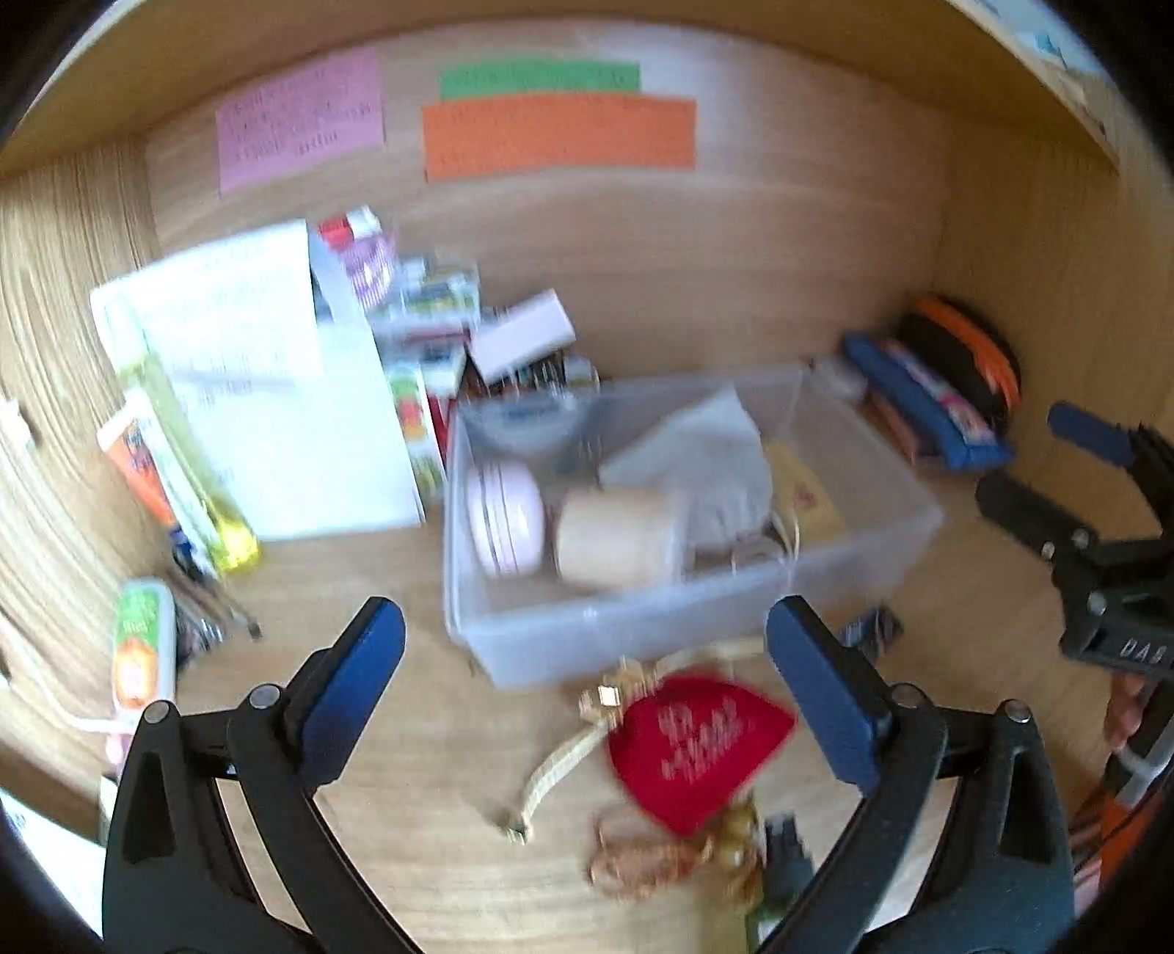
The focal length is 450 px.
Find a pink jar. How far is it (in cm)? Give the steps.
Location: (507, 518)
Edge pixels: (498, 462), (515, 575)
Span in pixels = √((515 − 498)² + (575 − 462)²) = 114 px
Real span ≈ 6.2 cm
Distance = focal length × real span / span in pixels = 450 × 6.2 / 114 = 24.5 cm
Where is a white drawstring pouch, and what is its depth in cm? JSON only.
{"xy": [697, 462], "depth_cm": 26.9}
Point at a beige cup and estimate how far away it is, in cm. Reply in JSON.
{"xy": [618, 539], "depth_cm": 21.4}
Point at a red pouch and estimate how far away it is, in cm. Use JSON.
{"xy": [695, 742], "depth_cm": 16.2}
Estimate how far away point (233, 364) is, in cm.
17.1
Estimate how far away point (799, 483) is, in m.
0.28
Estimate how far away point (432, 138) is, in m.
0.24
